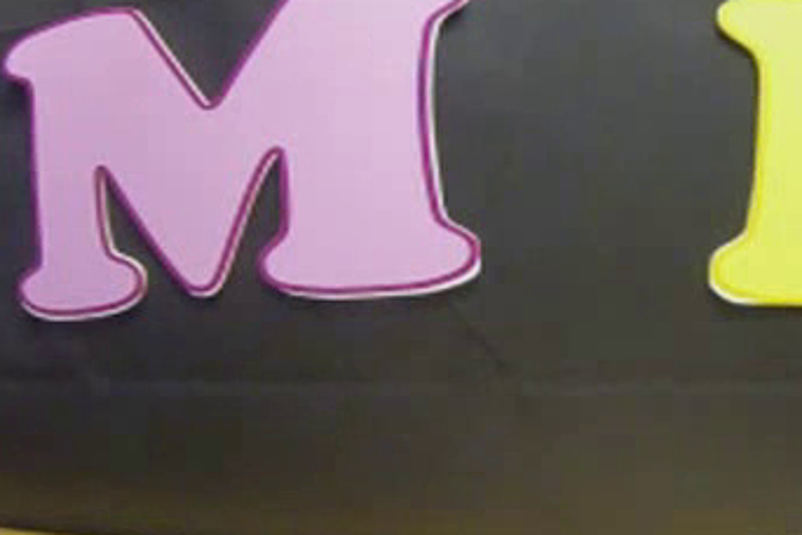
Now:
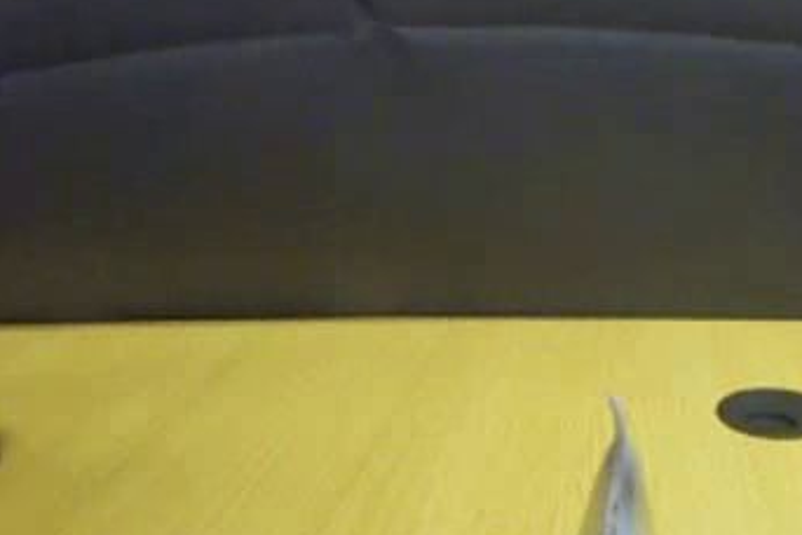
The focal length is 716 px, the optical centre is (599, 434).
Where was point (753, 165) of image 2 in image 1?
[764, 457]
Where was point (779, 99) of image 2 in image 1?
[783, 415]
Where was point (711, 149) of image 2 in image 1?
[736, 450]
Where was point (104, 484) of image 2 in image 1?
out of view
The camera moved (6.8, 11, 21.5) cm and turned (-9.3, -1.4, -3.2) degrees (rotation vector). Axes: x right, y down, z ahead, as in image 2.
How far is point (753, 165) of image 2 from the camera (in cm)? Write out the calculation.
In image 1: (764, 457)
Lens distortion: too large to triangulate
Estimated depth: about 37.6 cm
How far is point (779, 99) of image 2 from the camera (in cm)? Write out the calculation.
In image 1: (783, 415)
Lens distortion: too large to triangulate
Estimated depth: about 34.3 cm
